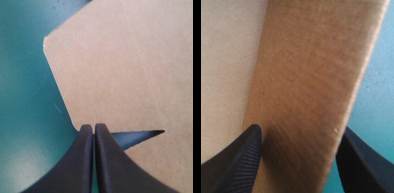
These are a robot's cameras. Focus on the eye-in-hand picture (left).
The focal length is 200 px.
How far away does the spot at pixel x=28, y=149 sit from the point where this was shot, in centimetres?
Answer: Somewhere near 26.7 centimetres.
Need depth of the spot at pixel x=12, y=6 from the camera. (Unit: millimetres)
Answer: Around 303 millimetres.
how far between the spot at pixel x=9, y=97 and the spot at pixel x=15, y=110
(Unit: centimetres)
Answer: Close to 2.2 centimetres.
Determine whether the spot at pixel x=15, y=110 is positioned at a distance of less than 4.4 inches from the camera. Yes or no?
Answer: no
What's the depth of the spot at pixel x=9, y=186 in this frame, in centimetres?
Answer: Depth: 26.3 centimetres.
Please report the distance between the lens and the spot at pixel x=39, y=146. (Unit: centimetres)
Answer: The camera is 26.7 centimetres from the spot at pixel x=39, y=146.
